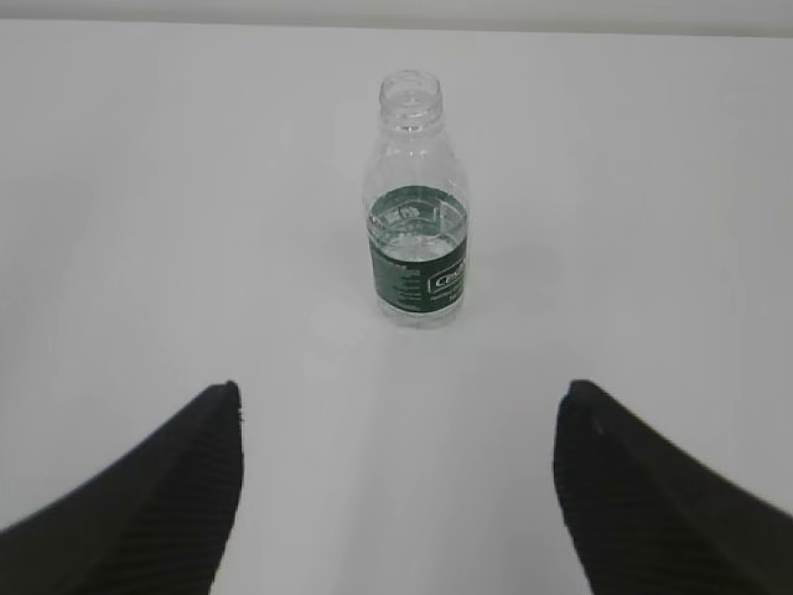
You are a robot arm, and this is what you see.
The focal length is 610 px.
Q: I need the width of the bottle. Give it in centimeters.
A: 6 cm
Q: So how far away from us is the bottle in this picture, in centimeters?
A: 31 cm
